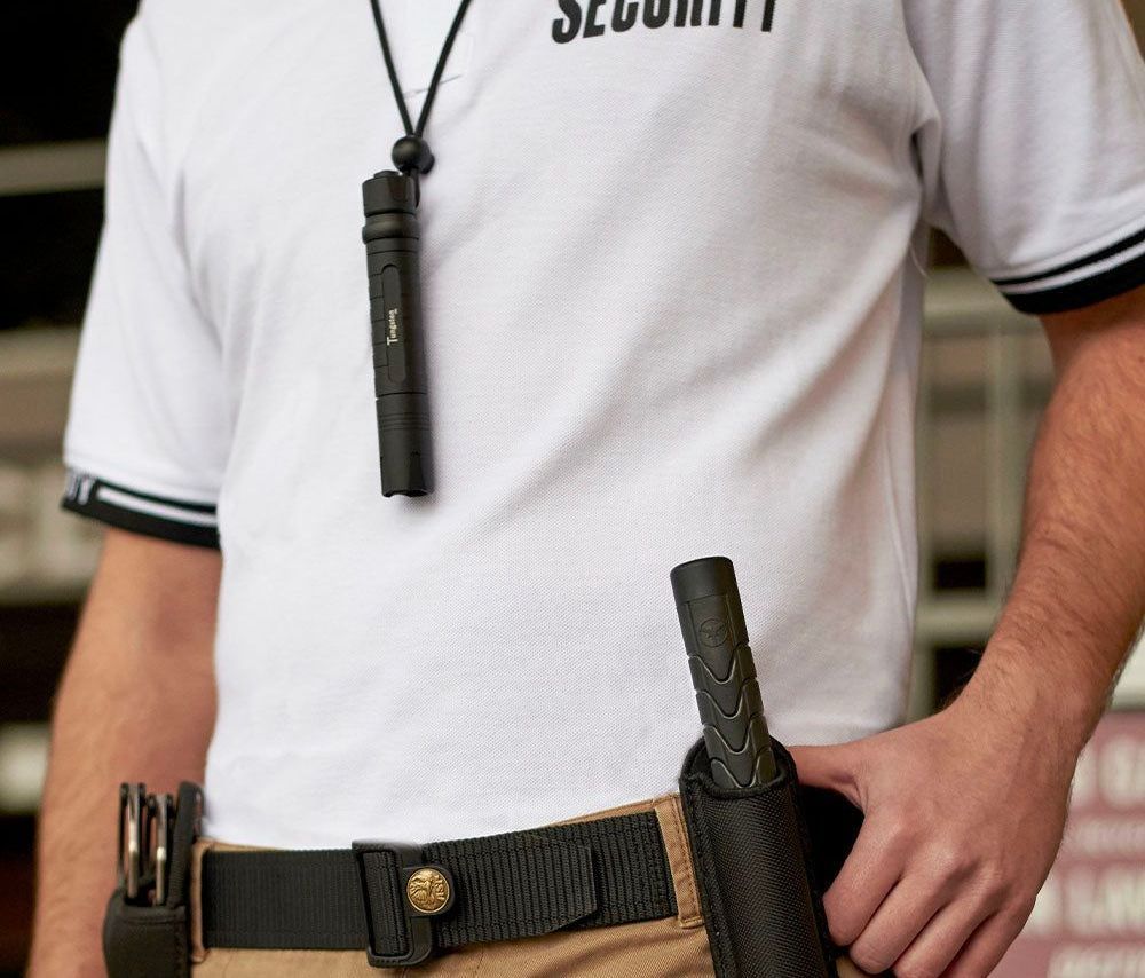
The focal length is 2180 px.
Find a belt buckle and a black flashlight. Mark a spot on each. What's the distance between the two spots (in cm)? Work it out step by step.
Belt buckle: pixel (411, 897), depth ≈ 93.7 cm
Black flashlight: pixel (399, 332), depth ≈ 98.6 cm
Difference across the image ≈ 24.6 cm
Depth difference = 98.6 − 93.7 = 4.9 cm
Distance = √(difference across the image² + depth difference²) = √(24.6² + 4.9²) = 25.1 cm
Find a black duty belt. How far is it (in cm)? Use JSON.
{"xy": [437, 891], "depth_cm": 93.5}
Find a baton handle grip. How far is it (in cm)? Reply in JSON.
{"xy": [724, 673], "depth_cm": 90.3}
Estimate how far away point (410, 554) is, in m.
0.985
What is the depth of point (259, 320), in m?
1.065
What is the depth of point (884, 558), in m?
1.023
